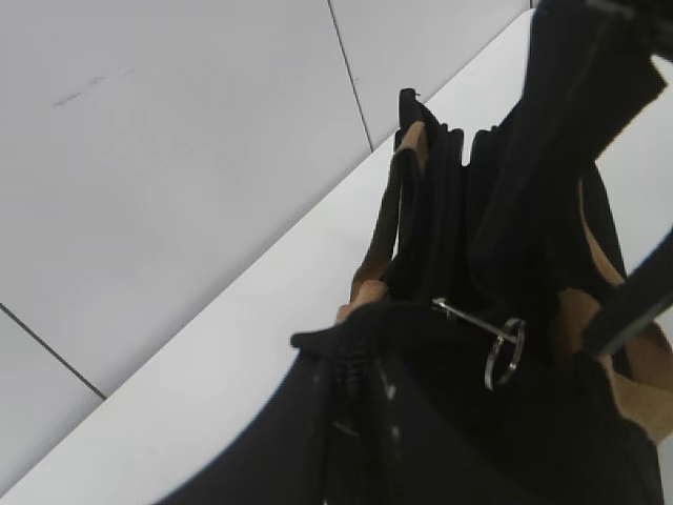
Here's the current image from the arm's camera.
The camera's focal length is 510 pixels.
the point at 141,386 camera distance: 455 millimetres.
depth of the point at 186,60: 422 millimetres.
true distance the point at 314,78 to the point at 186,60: 140 millimetres.
